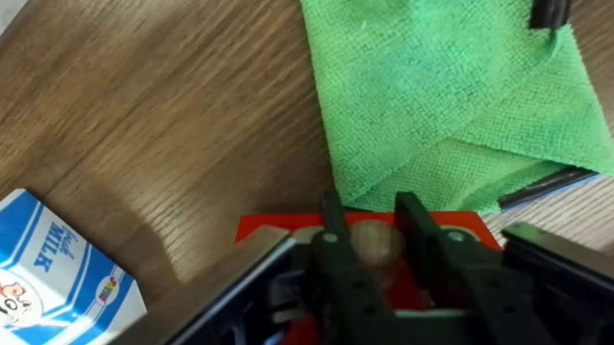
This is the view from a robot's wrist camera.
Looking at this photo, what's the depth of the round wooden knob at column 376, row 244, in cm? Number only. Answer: 12.4
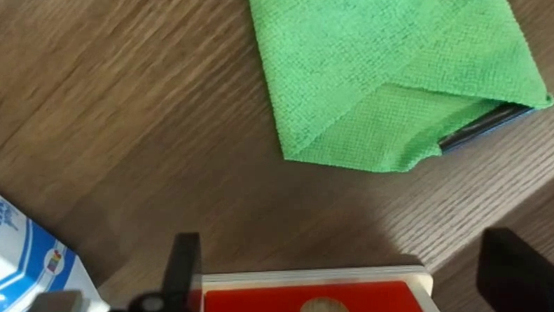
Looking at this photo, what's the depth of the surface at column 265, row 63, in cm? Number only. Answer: 24.7
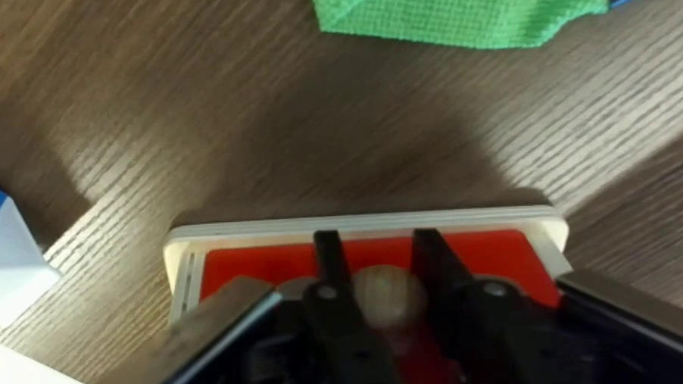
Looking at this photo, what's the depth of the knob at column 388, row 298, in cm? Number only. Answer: 15.2
